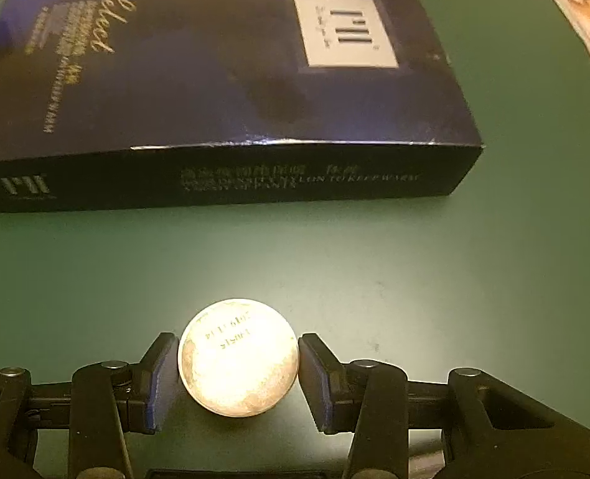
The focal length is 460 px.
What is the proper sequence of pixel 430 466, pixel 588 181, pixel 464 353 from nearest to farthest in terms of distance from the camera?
pixel 430 466
pixel 464 353
pixel 588 181

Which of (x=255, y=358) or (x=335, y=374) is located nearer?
(x=335, y=374)

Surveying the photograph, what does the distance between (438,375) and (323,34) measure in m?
0.184

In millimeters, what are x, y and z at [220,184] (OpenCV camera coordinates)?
(-35, -26, 218)

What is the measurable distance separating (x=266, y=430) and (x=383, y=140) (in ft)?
0.458

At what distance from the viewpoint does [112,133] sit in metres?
0.190

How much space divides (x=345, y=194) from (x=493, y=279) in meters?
0.094

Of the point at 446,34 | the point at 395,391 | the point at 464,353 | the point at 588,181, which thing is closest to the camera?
the point at 395,391

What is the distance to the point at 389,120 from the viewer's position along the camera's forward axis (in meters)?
0.212

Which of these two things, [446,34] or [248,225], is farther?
[446,34]

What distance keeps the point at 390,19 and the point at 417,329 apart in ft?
0.566

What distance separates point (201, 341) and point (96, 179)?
10.6cm

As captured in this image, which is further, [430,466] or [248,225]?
[248,225]

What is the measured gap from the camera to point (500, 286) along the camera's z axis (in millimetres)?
237

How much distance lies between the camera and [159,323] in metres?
0.206

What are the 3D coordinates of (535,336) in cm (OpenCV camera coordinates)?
(13.3, 5.2, 22.7)

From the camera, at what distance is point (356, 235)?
0.238 metres

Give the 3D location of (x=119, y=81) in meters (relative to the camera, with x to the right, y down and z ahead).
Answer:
(-0.082, -0.076, 0.202)

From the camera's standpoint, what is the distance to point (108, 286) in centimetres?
20.9

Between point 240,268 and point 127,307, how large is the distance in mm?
57

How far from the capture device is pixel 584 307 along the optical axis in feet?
0.781

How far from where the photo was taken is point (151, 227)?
0.737ft

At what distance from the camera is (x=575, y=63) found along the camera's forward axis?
33.7cm
